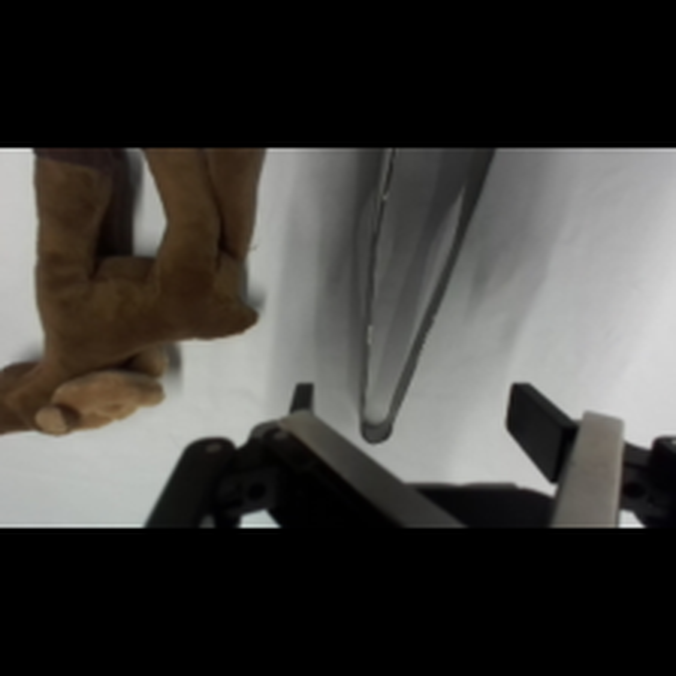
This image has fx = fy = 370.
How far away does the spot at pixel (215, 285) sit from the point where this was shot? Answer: It's 198 mm away.
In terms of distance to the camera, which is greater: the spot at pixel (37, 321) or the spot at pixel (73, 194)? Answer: That's the spot at pixel (37, 321).
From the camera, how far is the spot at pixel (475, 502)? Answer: 83 mm.
